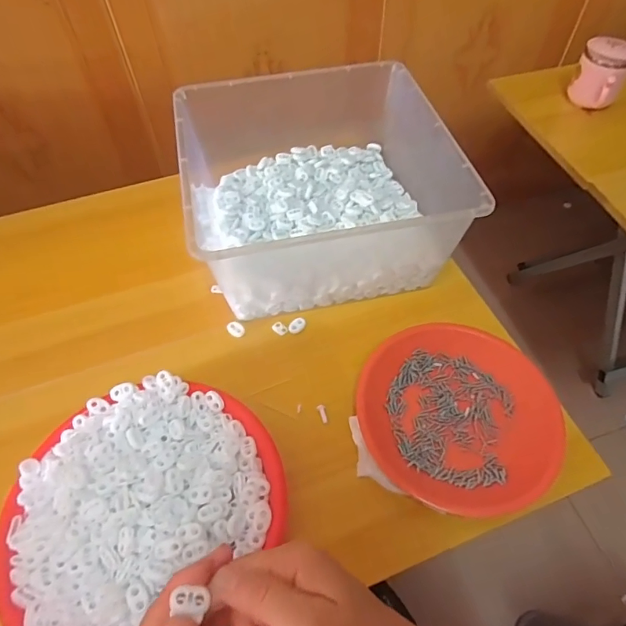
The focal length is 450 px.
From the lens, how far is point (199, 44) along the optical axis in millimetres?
731

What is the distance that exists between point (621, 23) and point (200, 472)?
1.100 meters

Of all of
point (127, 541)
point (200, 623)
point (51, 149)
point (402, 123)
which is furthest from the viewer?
point (51, 149)

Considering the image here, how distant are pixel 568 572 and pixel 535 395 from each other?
567 millimetres

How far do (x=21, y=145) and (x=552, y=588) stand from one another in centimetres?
119.1

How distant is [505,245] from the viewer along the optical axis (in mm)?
1100

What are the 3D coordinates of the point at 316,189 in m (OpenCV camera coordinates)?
(0.005, -0.166, 0.609)

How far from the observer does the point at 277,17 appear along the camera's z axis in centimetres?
73.3

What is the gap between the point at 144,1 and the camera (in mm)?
657

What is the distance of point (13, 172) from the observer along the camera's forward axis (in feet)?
2.541

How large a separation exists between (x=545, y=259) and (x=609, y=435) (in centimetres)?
40.1

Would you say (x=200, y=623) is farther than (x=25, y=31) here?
No

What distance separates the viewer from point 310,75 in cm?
58.6

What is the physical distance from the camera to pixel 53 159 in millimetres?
785

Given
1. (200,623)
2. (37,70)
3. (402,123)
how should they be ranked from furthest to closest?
1. (37,70)
2. (402,123)
3. (200,623)

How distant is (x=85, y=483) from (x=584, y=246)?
0.956 metres

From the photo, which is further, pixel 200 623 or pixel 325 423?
pixel 325 423

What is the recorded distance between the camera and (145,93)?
75.7cm

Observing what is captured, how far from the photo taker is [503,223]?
1073mm

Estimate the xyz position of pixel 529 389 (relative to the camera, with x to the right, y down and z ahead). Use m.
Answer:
(0.222, 0.079, 0.464)

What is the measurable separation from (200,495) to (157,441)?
6.6cm

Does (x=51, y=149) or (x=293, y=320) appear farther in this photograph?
(x=51, y=149)

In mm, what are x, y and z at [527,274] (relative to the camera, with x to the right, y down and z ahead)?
(511, -92, 1082)
